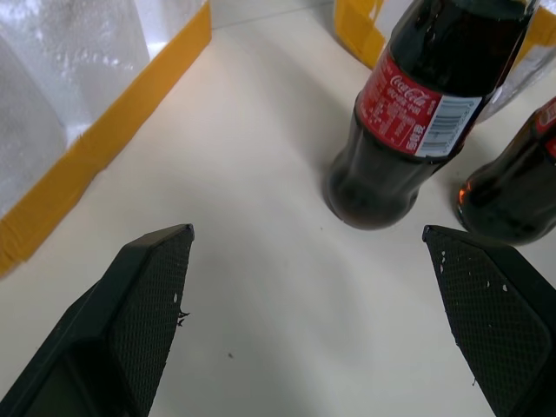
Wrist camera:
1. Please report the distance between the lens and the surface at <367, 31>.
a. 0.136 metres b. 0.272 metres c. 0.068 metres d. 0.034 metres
b
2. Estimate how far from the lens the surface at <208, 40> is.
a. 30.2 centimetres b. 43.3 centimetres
a
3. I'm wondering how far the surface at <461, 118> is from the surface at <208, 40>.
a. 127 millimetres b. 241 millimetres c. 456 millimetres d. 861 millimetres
b
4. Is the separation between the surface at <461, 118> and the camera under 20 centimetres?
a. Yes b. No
a
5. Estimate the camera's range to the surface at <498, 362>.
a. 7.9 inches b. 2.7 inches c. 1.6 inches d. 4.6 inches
b
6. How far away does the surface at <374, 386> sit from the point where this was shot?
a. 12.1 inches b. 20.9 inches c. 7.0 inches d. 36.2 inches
c
